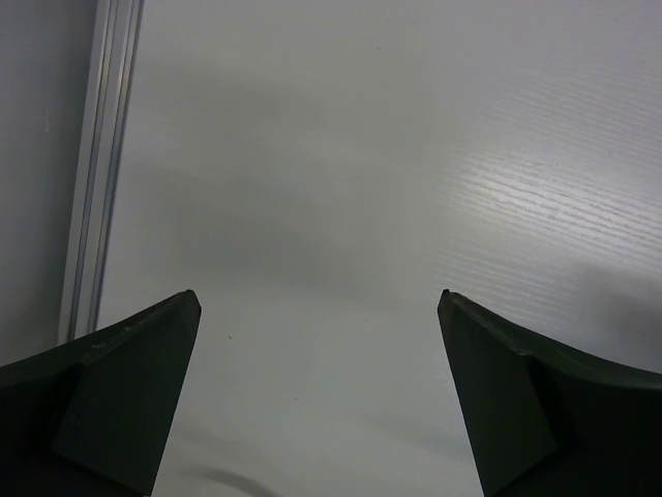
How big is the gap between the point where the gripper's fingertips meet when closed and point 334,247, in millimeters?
138

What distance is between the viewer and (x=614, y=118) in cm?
24.6

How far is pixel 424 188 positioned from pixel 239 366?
0.193 meters

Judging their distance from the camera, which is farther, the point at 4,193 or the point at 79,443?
the point at 4,193

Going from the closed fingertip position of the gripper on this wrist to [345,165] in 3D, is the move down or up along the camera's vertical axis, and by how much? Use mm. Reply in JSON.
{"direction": "up", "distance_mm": 75}

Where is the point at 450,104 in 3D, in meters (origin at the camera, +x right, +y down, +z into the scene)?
(0.074, -0.092, 0.257)

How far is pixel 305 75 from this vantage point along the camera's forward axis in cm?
26.6

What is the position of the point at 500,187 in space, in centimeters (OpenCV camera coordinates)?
(10.7, -4.0, 26.3)

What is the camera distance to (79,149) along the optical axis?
0.337 m

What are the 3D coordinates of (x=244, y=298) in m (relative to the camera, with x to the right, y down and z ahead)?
(-0.068, 0.037, 0.303)

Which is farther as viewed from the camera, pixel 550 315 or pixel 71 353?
pixel 550 315

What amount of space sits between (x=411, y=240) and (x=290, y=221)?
85mm

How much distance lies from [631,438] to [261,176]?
0.258 meters

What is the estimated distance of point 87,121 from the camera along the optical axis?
31.2cm

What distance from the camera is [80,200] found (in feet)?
1.080

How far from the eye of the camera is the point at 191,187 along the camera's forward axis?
0.292 meters

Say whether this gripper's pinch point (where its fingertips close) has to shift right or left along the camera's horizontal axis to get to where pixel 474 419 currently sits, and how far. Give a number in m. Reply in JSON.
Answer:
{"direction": "right", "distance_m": 0.045}

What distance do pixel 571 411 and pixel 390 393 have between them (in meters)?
0.250

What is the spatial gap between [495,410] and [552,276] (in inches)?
8.04

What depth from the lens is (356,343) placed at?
0.297 m

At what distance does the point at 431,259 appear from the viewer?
0.912 ft

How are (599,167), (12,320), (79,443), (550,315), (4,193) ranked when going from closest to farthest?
(79,443) → (599,167) → (550,315) → (4,193) → (12,320)

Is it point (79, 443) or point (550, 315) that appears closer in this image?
point (79, 443)

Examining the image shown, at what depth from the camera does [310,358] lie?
30.5 cm

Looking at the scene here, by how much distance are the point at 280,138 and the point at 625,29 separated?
218 millimetres

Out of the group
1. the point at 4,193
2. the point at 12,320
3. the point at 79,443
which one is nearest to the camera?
the point at 79,443

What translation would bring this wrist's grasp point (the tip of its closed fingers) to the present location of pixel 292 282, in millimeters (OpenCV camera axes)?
(-24, 5, 146)
